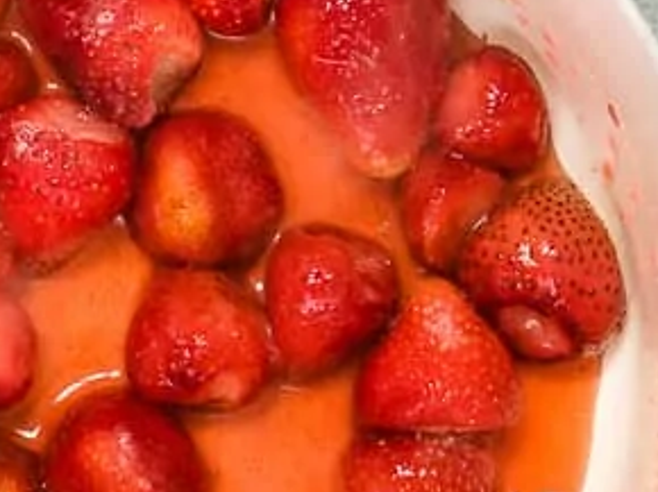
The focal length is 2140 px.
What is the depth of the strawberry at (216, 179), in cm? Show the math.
Edge pixels: (206, 109), (206, 268)
Physical size: about 5.4 cm
Apparent size = 268 - 109 = 159 px
Distance from the camera = focal length * physical size / apparent size = 2140 * 5.4 / 159 = 72.7 cm
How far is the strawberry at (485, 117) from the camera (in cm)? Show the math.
Edge pixels: (491, 45), (492, 170)
Physical size: about 4.3 cm
Apparent size = sqrt((492 - 491)^2 + (170 - 45)^2) = 125 px
Distance from the camera = focal length * physical size / apparent size = 2140 * 4.3 / 125 = 73.6 cm
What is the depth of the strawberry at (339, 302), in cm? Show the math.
Edge pixels: (318, 224), (318, 378)
Physical size: about 5.3 cm
Apparent size = 378 - 224 = 154 px
Distance from the camera = focal length * physical size / apparent size = 2140 * 5.3 / 154 = 73.6 cm
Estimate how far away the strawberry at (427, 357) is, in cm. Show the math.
Edge pixels: (358, 382), (517, 382)
Physical size: about 5.4 cm
Apparent size = 517 - 358 = 159 px
Distance from the camera = focal length * physical size / apparent size = 2140 * 5.4 / 159 = 72.7 cm
